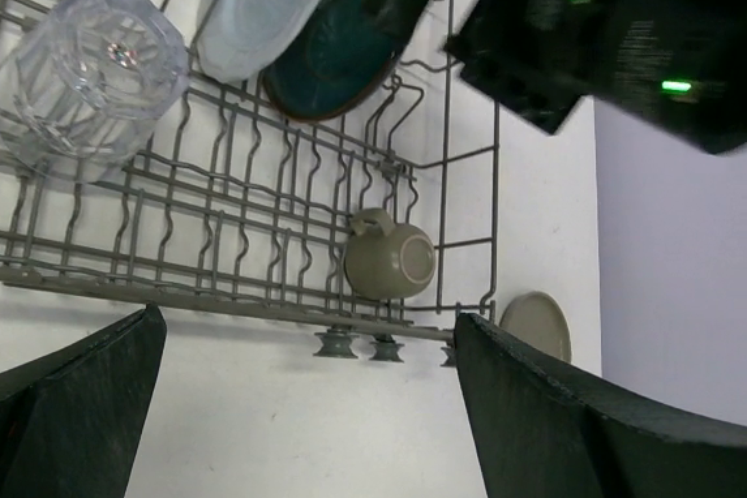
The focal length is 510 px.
How far is the rack at pixel (223, 218) beyond where the jaws currently end, along the gripper axis? Use a full sentence.
The rack at pixel (223, 218) lies ahead of the gripper tips, along the gripper axis, by 179 mm.
does the gripper need to shift left to line up with the rack at pixel (223, 218)
yes
Left of the end effector or right of it, where's the mug at pixel (389, 256)? Use a full sentence.
Relative to the end effector, the mug at pixel (389, 256) falls on the right.
After going 100 mm forward, am I still short of the mug at pixel (389, 256)?
yes
